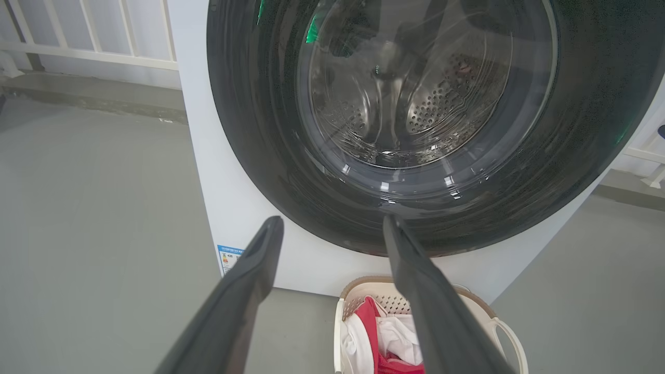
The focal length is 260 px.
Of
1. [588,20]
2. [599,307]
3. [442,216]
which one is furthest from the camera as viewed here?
[599,307]

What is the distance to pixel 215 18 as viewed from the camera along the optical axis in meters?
0.285

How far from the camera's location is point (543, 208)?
347mm

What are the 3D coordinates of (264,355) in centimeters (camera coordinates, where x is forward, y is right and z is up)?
(47.0, -12.3, -32.9)

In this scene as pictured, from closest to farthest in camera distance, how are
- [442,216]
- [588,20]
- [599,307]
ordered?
1. [588,20]
2. [442,216]
3. [599,307]

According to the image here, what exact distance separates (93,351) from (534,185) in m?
0.757

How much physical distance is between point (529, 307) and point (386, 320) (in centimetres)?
46.5

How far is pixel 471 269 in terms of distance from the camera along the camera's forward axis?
48.6 cm

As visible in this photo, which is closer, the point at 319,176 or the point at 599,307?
the point at 319,176

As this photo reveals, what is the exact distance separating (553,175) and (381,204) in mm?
235

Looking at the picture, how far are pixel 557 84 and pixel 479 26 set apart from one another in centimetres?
11.3

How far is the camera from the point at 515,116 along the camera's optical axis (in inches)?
13.26

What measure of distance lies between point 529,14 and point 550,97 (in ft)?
0.324

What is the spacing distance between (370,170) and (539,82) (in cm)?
25.0

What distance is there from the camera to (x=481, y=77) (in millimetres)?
335

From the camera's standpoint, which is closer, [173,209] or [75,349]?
[75,349]

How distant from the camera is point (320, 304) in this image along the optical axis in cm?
57.1

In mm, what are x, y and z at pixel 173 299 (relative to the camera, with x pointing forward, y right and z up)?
(524, -326, -251)

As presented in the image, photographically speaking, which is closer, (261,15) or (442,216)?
(261,15)

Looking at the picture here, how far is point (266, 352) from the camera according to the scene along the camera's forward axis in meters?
0.475

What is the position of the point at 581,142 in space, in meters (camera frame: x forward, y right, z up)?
(0.300, 0.307, 0.045)

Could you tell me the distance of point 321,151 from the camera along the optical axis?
414mm

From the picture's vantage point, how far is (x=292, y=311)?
1.795 feet
